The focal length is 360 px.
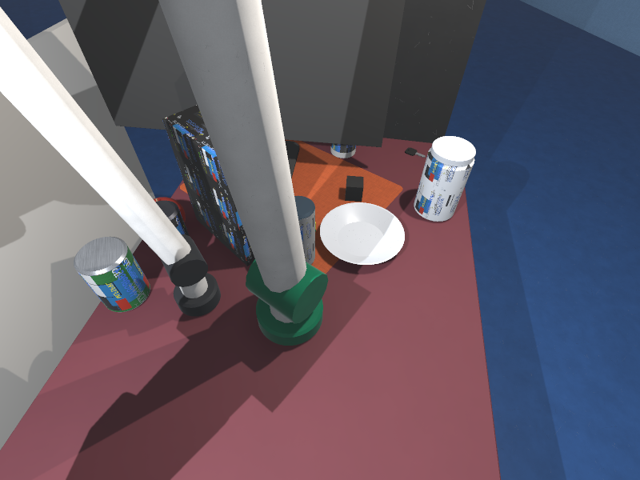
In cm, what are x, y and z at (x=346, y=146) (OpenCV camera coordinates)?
(6.3, -21.9, 85.7)

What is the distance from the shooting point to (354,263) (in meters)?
0.638

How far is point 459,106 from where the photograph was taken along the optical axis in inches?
92.59

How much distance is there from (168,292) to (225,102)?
0.456 meters

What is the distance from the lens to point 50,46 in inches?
31.89

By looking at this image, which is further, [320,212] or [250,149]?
[320,212]

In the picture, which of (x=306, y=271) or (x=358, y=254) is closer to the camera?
(x=306, y=271)

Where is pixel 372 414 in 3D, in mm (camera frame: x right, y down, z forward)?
(72, 238, 498)

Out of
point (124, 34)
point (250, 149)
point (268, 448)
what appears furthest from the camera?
point (124, 34)

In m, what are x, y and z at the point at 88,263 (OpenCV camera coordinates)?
(-0.333, 0.034, 0.525)

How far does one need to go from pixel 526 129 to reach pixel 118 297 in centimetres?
235.9

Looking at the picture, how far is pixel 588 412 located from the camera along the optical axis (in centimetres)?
112.3

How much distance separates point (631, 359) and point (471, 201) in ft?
2.793

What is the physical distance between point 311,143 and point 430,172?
355 mm

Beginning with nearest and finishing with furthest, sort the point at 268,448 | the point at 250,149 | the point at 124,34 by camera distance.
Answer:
the point at 250,149 < the point at 268,448 < the point at 124,34

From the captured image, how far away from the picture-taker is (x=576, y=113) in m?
2.308

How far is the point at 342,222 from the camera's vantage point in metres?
0.727

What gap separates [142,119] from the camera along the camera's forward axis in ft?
2.664

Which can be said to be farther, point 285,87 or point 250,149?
point 285,87

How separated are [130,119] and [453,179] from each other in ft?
2.304

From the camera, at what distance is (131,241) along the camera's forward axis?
1195mm

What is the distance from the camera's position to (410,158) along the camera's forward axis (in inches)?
34.82

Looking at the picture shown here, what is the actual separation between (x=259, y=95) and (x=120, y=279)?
41.4cm
